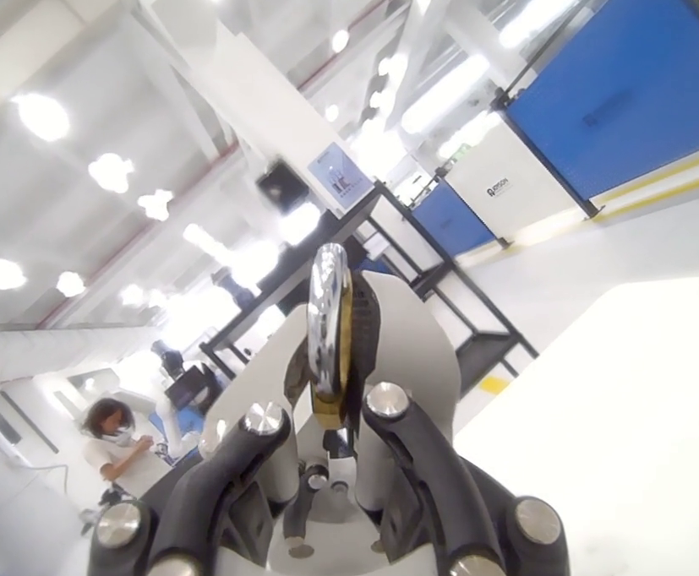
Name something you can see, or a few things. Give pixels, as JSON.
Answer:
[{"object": "padlock", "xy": [331, 399]}]

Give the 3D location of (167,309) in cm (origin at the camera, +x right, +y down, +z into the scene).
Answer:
(-270.9, 28.8, 593.4)

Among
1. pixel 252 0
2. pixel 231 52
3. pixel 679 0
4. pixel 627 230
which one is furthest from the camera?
pixel 252 0

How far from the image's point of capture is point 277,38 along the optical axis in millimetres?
4064

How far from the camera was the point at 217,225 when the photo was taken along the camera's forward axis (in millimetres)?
5656

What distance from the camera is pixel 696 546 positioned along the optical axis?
0.265 m

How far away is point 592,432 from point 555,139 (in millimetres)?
2809

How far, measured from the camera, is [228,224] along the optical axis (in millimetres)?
5702

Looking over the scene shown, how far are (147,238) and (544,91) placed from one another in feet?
15.057

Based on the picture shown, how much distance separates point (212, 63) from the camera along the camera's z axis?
10.048 feet

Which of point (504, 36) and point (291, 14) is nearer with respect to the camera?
point (291, 14)

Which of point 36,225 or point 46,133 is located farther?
point 36,225

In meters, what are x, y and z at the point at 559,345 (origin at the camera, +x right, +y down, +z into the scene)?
(0.337, 0.090, 0.654)

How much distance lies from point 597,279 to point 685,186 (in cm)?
68.9

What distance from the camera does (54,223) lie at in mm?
4003

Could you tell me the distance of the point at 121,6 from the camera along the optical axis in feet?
9.086

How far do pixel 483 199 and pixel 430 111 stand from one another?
220.0 cm

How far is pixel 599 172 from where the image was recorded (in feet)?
8.777
